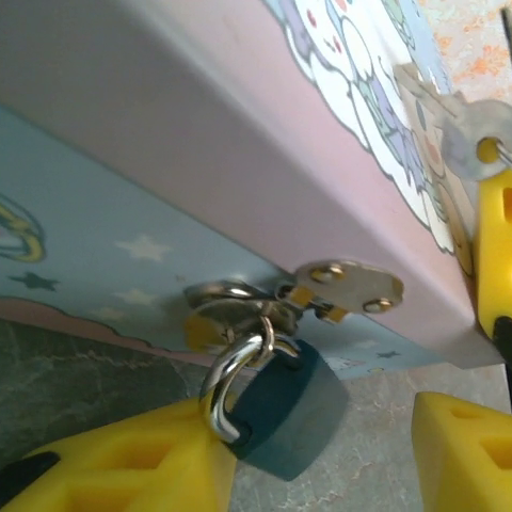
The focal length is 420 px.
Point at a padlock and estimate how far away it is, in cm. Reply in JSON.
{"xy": [286, 416], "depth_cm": 7.6}
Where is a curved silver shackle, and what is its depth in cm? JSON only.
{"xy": [253, 346], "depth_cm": 6.9}
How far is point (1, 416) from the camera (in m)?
0.073
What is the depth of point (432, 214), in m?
0.071
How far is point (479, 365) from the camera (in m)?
0.110
